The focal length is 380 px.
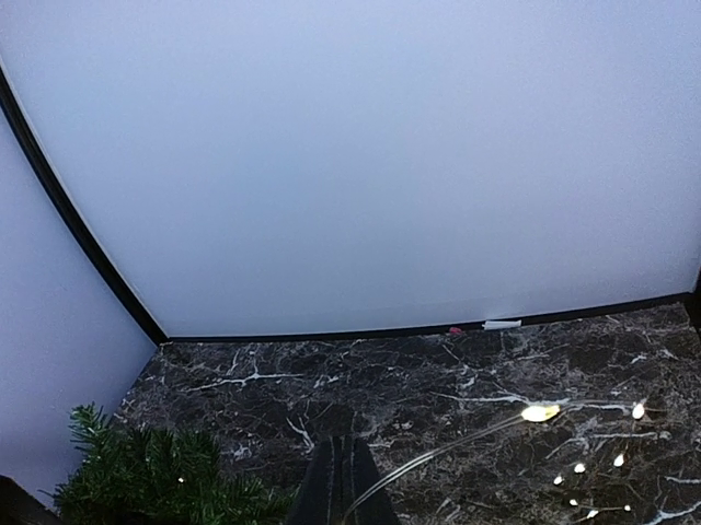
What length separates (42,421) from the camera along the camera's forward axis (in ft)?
1.862

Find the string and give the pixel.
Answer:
(482,433)

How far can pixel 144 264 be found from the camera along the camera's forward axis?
2.479 feet

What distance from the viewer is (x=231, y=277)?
0.697 metres

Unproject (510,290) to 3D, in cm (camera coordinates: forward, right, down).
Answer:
(54.9, 26.8, 4.2)

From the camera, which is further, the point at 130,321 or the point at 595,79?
the point at 130,321

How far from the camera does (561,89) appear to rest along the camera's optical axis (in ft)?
1.171

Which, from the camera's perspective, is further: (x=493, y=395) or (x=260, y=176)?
(x=260, y=176)

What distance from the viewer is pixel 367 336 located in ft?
2.185

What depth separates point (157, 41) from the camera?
1.450 ft

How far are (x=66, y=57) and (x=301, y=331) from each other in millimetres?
710

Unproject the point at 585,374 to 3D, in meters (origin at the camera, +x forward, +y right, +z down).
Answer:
(0.420, 0.333, 0.151)

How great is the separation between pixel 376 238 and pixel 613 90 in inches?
15.52

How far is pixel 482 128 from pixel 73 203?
2.755ft

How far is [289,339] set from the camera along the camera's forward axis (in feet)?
2.424

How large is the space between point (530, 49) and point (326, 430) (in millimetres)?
570

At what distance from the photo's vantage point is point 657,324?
1.367 ft
